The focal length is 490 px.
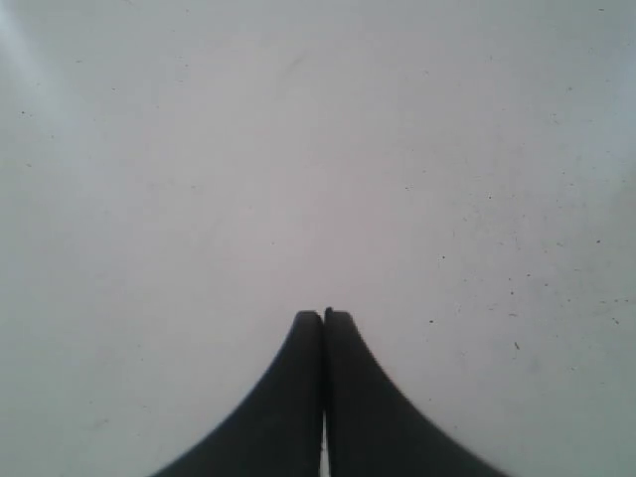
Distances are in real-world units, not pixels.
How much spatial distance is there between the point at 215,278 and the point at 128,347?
0.054 m

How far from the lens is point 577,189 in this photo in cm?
30.0

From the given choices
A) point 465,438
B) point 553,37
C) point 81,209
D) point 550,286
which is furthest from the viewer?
point 553,37

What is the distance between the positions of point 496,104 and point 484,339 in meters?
0.197

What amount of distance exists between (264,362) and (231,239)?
0.263 feet

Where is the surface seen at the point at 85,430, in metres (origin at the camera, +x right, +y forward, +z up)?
(-0.099, 0.213, -0.093)

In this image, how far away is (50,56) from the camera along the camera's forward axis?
1.454ft

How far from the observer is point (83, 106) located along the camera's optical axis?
1.266ft

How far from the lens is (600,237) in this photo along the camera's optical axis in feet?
0.902

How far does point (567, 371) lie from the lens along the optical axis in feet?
0.733

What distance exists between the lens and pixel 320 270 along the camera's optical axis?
266 millimetres

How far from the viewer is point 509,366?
0.741ft

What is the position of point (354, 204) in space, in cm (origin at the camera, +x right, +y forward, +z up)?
(2.3, 30.0, 0.8)

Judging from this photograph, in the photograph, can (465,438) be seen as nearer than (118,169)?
Yes

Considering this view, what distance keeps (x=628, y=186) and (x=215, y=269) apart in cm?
25.2

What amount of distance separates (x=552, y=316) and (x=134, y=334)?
206 millimetres

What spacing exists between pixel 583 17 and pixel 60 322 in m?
0.478

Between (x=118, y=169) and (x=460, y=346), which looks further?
(x=118, y=169)

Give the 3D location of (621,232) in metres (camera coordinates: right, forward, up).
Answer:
(0.171, 0.277, -0.009)

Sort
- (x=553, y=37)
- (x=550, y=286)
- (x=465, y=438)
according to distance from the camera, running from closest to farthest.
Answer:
1. (x=465, y=438)
2. (x=550, y=286)
3. (x=553, y=37)

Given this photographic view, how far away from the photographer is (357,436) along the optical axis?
0.072m

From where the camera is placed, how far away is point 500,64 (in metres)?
0.399

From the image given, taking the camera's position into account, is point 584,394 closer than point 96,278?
Yes
